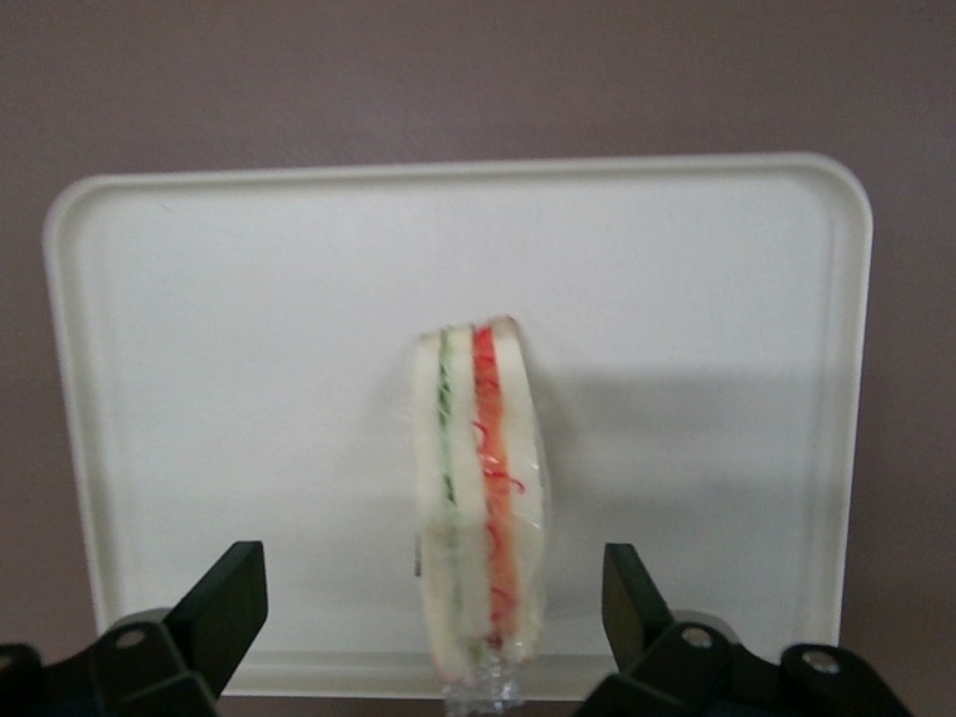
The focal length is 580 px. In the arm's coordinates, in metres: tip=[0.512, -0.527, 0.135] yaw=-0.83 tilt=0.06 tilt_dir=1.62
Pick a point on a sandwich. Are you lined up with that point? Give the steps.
Sandwich: at (478, 510)
Spot straight below the gripper: (458, 477)
Offset right in the image ~ 0.008 m
Offset up in the image ~ -0.012 m
Image right, in the arm's axes = (cos(yaw), sin(yaw)) = (cos(-0.83), sin(-0.83)) = (0.675, -0.738)
Image up, in the arm's axes = (-sin(yaw), cos(yaw)) = (0.738, 0.675)
Move = offset right * image right + offset up * image up = 0.008 * (0.675, -0.738) + (-0.012) * (0.738, 0.675) = (-0.003, -0.014) m
Target = tip + move = (0.512, -0.527) + (-0.003, -0.014) = (0.509, -0.541) m
Distance to move = sqrt((-0.003)**2 + (-0.014)**2) = 0.014 m
Lined up (within 0.02 m)? 0.014 < 0.02, so yes
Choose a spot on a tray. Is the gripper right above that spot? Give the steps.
Tray: at (717, 299)
Spot straight below the gripper: (458, 477)
Offset right in the image ~ 0.119 m
Offset up in the image ~ 0.068 m
Image right, in the arm's axes = (cos(yaw), sin(yaw)) = (cos(-0.83), sin(-0.83)) = (0.675, -0.738)
Image up, in the arm's axes = (-sin(yaw), cos(yaw)) = (0.738, 0.675)
Move = offset right * image right + offset up * image up = 0.119 * (0.675, -0.738) + 0.068 * (0.738, 0.675) = (0.131, -0.042) m
Target = tip + move = (0.512, -0.527) + (0.131, -0.042) = (0.643, -0.569) m
Distance to move = sqrt(0.131**2 + (-0.042)**2) = 0.138 m
Lined up (within 0.02 m)? 0.138 >= 0.02, so no
